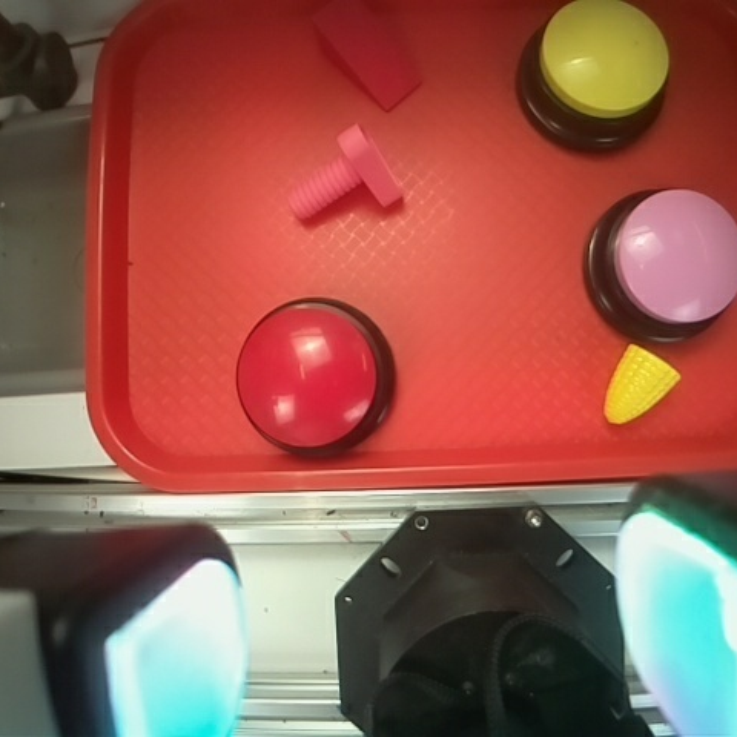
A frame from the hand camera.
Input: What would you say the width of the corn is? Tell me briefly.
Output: Maybe 1.1 inches.
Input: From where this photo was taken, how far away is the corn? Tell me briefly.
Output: Maybe 10.6 inches.
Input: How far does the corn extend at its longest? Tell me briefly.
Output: Estimated 1.7 inches.
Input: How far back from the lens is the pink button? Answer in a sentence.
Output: It's 10.3 inches away.
